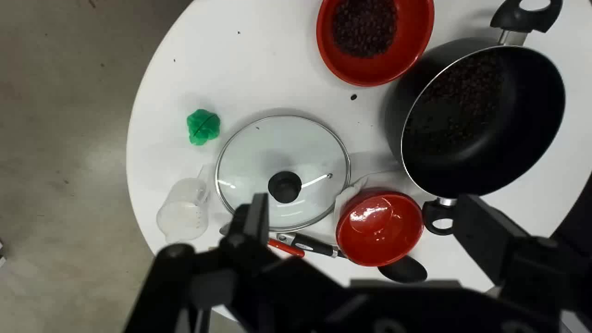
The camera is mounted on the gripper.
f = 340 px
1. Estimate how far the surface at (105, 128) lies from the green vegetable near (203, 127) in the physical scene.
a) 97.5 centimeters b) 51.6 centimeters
a) 97.5 centimeters
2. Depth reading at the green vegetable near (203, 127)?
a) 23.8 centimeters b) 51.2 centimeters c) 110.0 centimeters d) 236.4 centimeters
b) 51.2 centimeters
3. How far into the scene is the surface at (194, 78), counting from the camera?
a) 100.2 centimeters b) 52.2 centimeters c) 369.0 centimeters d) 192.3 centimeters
b) 52.2 centimeters
